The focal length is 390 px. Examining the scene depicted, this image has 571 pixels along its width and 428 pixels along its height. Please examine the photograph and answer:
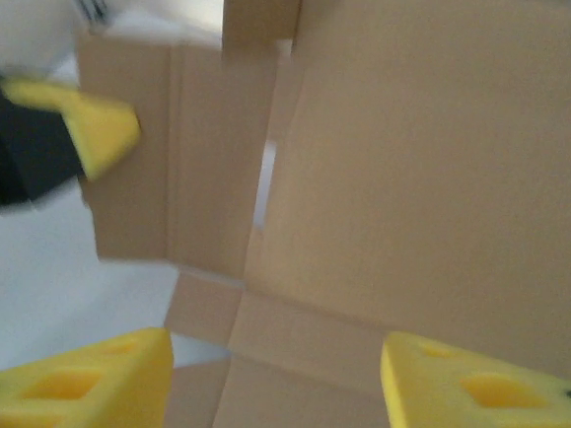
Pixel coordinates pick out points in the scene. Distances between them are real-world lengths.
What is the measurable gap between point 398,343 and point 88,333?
0.36m

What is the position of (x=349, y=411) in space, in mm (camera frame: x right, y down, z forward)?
(43, 133, 263)

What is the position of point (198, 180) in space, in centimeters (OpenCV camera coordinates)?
(-5.5, -2.1, 24.2)

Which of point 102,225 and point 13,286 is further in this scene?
point 13,286

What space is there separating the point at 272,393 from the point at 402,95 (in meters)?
0.21

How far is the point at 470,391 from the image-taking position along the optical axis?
0.07 metres

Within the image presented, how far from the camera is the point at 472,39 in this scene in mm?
156

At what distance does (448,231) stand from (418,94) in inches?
3.04

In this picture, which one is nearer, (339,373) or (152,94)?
(152,94)

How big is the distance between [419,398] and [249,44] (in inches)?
5.84

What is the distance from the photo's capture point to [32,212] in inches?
17.27

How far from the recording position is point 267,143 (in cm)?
22.1

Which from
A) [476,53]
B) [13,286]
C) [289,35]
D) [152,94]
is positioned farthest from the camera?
[13,286]

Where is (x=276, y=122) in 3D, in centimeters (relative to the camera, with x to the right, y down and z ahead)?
(-0.5, -5.0, 21.2)

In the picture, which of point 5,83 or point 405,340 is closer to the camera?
point 405,340

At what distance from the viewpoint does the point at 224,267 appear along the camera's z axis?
27.5cm

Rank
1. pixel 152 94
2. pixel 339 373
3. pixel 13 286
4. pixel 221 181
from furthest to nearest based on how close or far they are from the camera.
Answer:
pixel 13 286
pixel 339 373
pixel 221 181
pixel 152 94

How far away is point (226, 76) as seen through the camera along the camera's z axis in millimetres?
200

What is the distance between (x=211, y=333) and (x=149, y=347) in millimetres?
204

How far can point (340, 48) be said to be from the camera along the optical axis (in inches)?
6.96

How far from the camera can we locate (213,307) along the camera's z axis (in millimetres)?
280

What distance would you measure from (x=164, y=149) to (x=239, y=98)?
5.8 cm

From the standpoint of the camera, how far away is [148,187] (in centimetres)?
24.2
